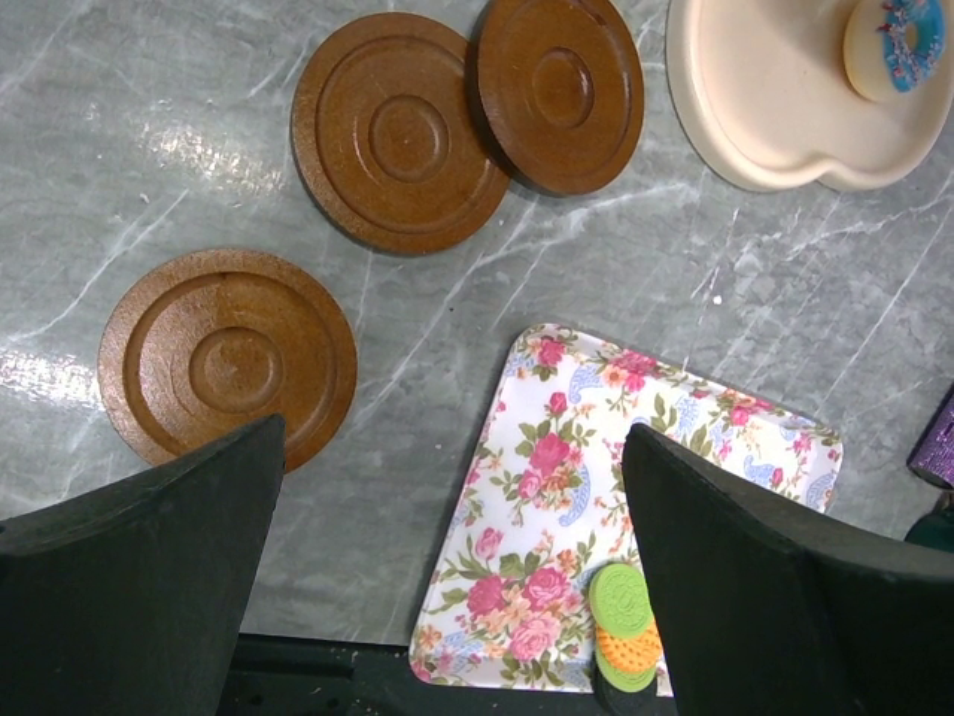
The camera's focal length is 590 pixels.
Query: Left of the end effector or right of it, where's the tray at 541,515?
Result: right
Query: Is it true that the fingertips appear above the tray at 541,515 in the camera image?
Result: yep
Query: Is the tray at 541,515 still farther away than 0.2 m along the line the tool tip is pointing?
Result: nope
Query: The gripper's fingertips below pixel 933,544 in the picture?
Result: nope
